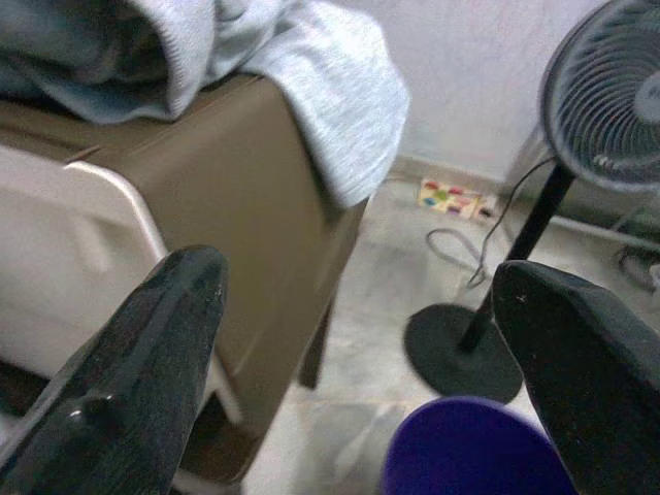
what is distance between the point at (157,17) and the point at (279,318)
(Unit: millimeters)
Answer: Best guess: 194 mm.
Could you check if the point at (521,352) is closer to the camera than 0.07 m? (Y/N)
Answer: N.
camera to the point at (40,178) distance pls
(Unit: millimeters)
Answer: Close to 165 mm.
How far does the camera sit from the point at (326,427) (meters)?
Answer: Around 0.858 m.
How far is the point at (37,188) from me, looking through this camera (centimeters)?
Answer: It's about 16.8 cm away.
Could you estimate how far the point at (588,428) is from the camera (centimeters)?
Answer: About 6.8 cm from the camera.
